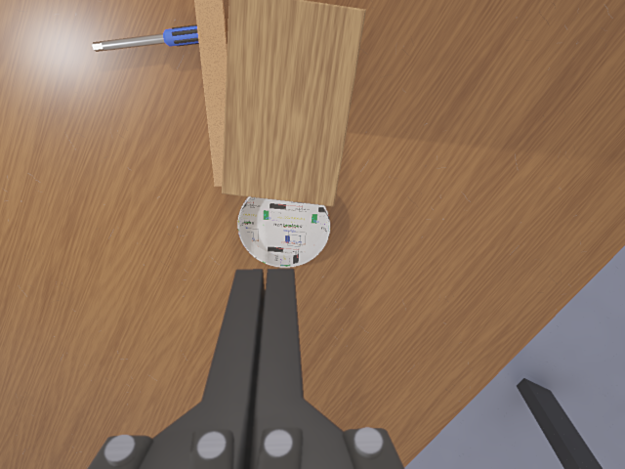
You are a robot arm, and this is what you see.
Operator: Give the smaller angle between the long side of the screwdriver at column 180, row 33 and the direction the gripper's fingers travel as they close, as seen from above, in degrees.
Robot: 6
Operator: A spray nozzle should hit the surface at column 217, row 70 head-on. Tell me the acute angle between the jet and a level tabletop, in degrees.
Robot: 90
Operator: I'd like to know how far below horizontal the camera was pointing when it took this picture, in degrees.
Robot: 64
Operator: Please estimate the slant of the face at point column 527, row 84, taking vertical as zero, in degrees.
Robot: 90
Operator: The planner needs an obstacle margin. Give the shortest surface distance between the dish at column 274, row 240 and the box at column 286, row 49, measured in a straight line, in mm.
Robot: 59
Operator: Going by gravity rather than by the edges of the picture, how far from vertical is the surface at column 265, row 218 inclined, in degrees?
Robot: 90
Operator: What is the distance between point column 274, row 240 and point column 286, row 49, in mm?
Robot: 320
